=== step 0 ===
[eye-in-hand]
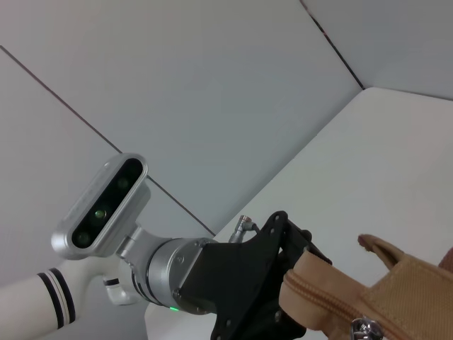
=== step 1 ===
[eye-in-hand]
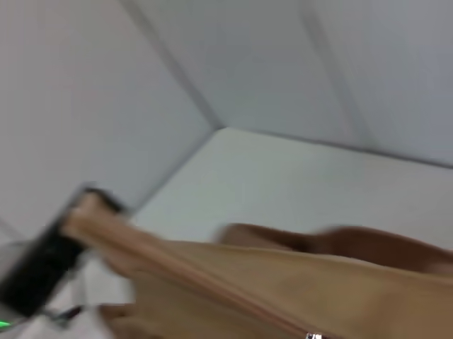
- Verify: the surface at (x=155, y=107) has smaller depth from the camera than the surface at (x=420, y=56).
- No.
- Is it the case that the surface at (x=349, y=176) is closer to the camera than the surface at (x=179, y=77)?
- Yes.
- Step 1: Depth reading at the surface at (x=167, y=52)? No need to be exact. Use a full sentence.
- Seen from the camera, the surface at (x=167, y=52) lies at a depth of 80cm.
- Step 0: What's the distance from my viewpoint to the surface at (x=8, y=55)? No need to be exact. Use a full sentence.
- The surface at (x=8, y=55) lies at roughly 64cm from the camera.
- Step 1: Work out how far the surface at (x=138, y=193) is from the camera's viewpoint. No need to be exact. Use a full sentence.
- From the look of it, the surface at (x=138, y=193) is 84cm from the camera.
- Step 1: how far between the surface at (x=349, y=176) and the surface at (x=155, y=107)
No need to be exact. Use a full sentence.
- As the crow flies, the surface at (x=349, y=176) to the surface at (x=155, y=107) is 42cm.
